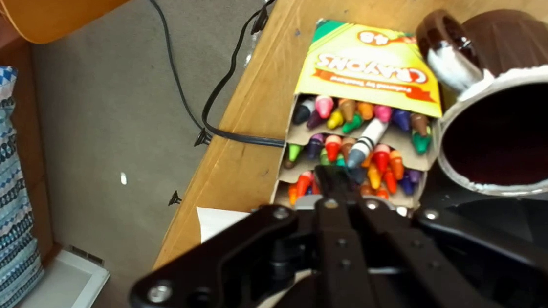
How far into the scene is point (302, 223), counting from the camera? 12.6 centimetres.
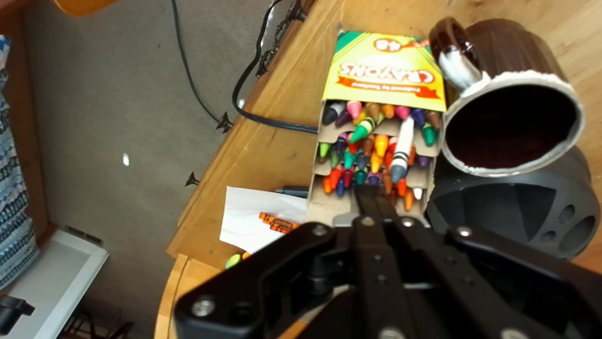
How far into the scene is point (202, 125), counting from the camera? 150.1 centimetres.
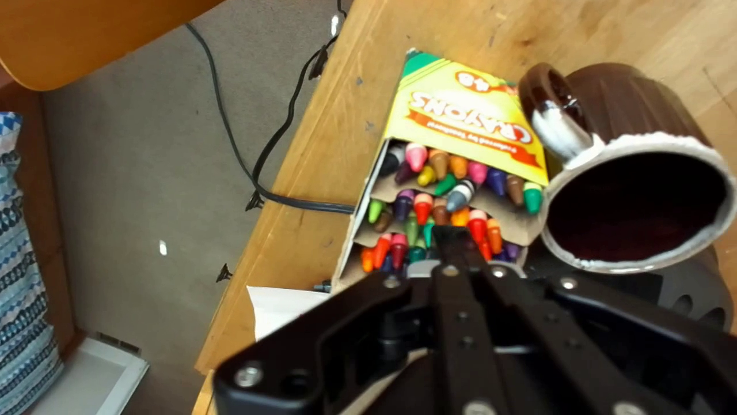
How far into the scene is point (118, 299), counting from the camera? 226.4 centimetres.
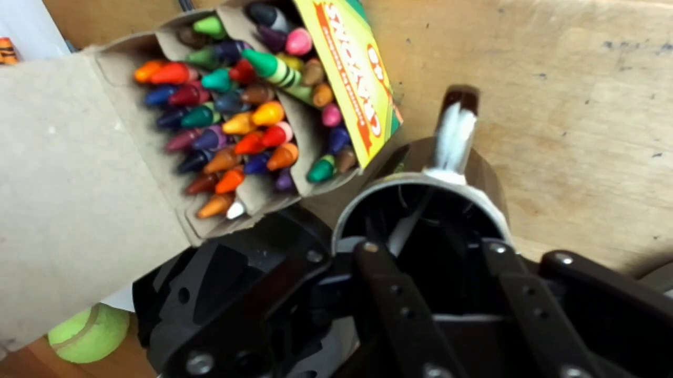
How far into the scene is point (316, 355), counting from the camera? 23.5 centimetres.
